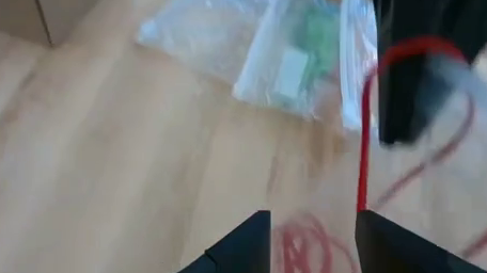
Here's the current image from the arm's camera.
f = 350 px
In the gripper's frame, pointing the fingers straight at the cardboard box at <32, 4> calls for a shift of 170 millimeters left and 79 millimeters up.
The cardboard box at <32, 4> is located 235 millimeters from the end effector's fingertips.
